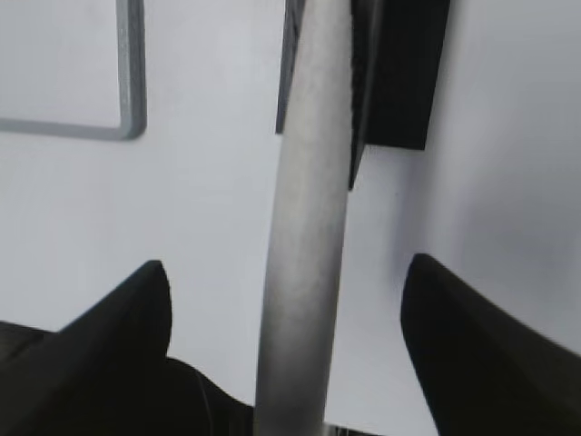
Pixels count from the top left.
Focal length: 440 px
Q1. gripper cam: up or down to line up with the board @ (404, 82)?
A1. up

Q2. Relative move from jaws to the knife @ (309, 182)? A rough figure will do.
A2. 5 millimeters to the right, 36 millimeters up, 6 millimeters back

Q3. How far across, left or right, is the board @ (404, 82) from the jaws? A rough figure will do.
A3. 60 millimeters to the right

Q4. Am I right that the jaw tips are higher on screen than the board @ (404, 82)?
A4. no

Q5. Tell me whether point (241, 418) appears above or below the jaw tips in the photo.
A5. below

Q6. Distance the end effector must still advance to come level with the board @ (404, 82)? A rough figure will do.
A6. 125 millimeters

